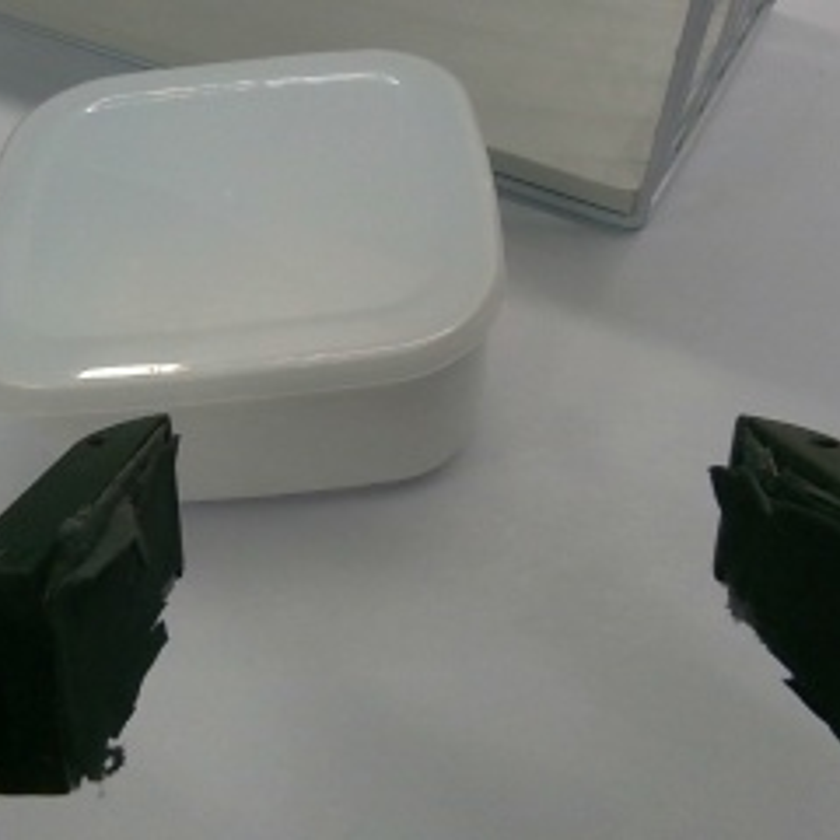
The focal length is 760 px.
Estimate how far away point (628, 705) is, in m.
0.174
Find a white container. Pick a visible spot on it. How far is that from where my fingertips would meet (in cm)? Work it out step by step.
Where the fingertips would meet: pixel (444, 463), depth ≈ 11.2 cm
White container: pixel (229, 264), depth ≈ 17.2 cm
Ahead = object depth - fingertip depth = 17.2 - 11.2 = 6.0 cm
Right of the fingertips ≈ -4.4 cm
Down from the fingertips ≈ -4.2 cm
Distance = sqrt(ahead^2 + right^2 + down^2) = sqrt(6.0^2 + (-4.4)^2 + (-4.2)^2) = 8.5 cm
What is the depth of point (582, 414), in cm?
21.9
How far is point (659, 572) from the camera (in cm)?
19.1
